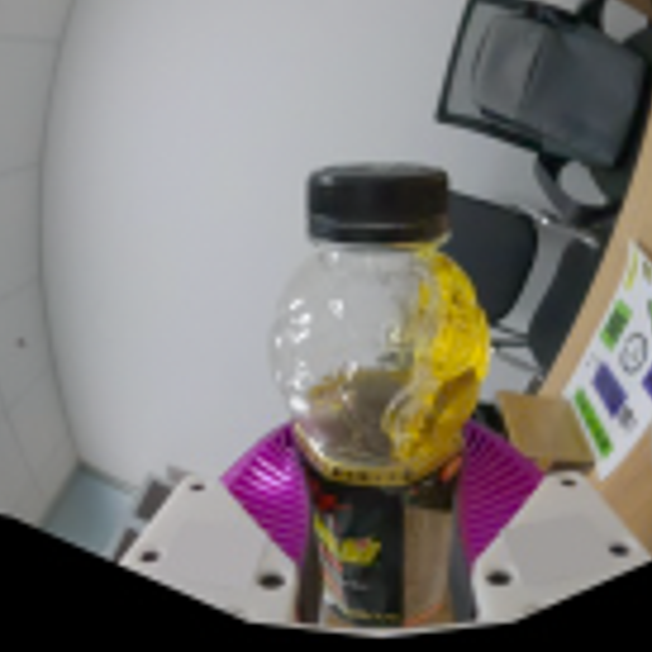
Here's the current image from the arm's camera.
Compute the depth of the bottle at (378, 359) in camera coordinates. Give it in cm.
Approx. 9.3 centimeters.

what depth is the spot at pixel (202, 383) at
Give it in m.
Approx. 1.980 meters.

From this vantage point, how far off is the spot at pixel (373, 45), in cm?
Approx. 117.0 centimeters.

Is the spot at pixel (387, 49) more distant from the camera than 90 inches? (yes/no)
No.

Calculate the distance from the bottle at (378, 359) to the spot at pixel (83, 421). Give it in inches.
Approx. 115.7 inches.

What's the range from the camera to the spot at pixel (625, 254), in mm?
Approx. 342 millimeters.

